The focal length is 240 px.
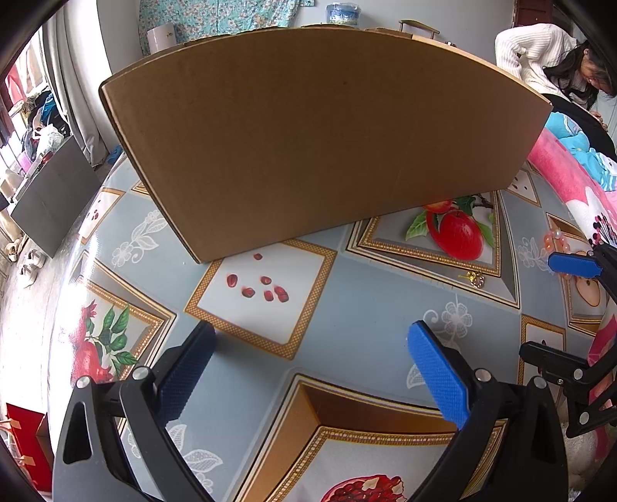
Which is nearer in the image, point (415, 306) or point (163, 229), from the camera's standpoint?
point (415, 306)

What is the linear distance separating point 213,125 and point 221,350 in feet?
0.331

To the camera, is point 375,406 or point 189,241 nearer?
point 375,406

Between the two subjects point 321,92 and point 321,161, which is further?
point 321,161

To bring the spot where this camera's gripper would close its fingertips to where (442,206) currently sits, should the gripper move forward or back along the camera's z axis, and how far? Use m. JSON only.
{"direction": "forward", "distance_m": 0.028}

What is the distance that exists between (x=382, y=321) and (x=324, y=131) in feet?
0.308

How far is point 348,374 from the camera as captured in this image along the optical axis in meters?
0.102

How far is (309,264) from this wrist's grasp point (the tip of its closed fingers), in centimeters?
3.3

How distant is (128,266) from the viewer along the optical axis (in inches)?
5.23

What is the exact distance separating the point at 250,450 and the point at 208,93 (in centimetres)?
14.4

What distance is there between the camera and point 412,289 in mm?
125

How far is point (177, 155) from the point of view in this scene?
7.2cm

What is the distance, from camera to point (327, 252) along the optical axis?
0.138 metres

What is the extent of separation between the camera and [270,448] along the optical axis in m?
0.083

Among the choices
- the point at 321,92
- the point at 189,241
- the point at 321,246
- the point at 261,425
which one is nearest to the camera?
the point at 321,92

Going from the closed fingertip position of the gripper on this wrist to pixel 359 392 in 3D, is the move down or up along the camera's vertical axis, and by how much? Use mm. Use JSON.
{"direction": "down", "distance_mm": 27}

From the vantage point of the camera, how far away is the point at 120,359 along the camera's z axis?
100 millimetres

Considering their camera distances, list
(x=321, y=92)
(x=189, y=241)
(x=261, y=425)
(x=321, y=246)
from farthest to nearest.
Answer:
(x=321, y=246) > (x=189, y=241) > (x=261, y=425) > (x=321, y=92)

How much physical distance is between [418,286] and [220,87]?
133 millimetres

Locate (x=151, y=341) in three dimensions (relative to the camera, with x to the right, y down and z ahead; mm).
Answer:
(-90, 46, 108)

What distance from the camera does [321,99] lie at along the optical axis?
2.80 inches

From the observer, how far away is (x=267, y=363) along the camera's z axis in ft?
0.346

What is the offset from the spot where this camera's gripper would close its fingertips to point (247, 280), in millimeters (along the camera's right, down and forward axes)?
(-34, -24, -2)

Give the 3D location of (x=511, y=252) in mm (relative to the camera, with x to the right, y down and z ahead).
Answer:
(161, -7, 137)

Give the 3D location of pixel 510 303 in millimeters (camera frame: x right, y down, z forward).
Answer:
(136, 29, 115)

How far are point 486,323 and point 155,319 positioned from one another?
0.645 ft

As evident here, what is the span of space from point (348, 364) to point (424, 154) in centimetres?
11.6
